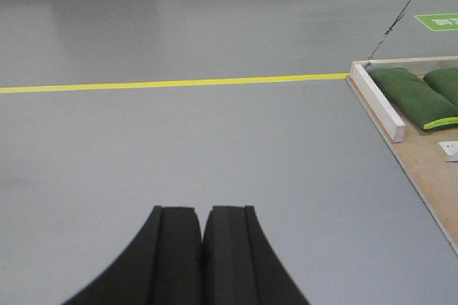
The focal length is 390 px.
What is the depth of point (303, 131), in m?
1.592
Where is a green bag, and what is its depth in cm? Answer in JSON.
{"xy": [425, 107], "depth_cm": 151.5}
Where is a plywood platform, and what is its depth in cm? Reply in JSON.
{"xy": [439, 180], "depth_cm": 130.8}
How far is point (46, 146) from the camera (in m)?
1.610
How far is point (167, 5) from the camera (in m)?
2.933
